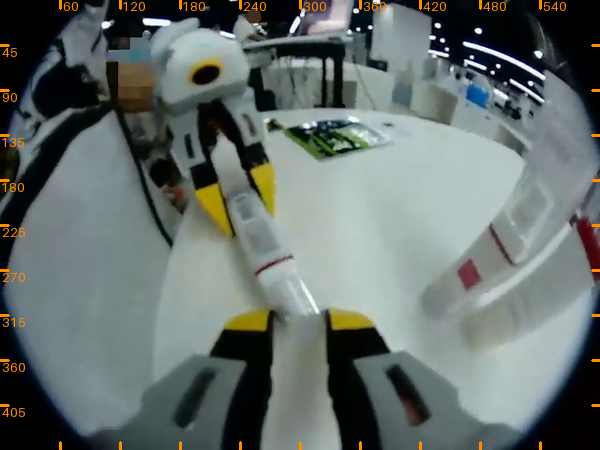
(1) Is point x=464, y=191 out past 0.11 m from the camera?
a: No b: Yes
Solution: b: Yes
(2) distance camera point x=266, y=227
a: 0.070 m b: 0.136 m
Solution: b: 0.136 m
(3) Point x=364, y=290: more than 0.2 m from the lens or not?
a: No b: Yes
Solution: a: No
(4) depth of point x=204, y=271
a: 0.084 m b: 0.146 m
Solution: b: 0.146 m
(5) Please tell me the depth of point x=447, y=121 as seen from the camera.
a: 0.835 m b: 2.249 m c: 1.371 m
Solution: b: 2.249 m
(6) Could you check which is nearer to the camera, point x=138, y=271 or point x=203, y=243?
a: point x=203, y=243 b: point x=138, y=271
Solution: b: point x=138, y=271
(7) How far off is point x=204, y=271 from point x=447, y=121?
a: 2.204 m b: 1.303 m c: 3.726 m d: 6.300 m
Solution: c: 3.726 m
